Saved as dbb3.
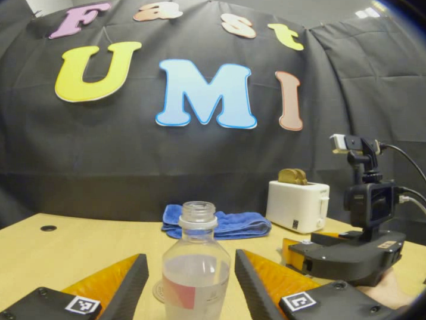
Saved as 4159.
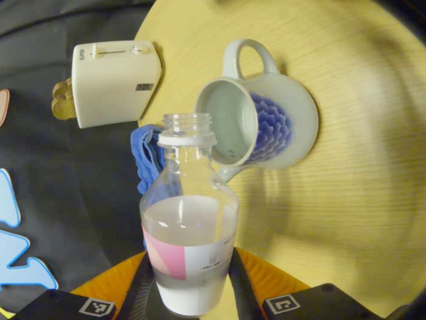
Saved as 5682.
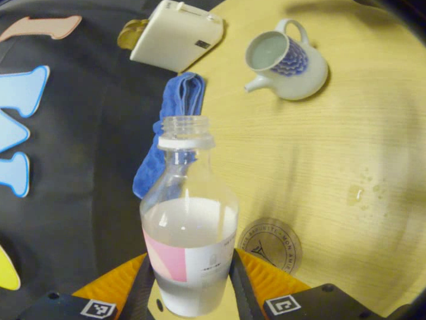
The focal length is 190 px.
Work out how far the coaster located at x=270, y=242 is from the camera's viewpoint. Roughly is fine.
About 19 cm.

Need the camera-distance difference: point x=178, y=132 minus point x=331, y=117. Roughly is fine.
About -7 cm.

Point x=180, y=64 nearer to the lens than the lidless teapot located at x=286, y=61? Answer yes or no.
No.

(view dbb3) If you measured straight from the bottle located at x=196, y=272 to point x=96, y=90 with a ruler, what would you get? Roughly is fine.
About 71 cm.

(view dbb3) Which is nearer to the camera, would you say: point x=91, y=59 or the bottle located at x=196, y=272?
The bottle located at x=196, y=272.

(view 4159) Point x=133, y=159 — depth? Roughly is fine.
About 47 cm.

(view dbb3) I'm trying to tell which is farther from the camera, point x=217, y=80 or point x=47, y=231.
Point x=217, y=80.

